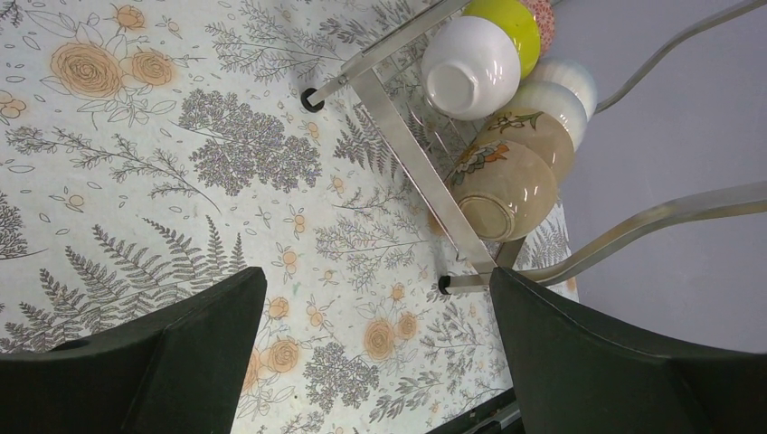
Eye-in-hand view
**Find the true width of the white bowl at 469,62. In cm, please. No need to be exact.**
approximately 10 centimetres

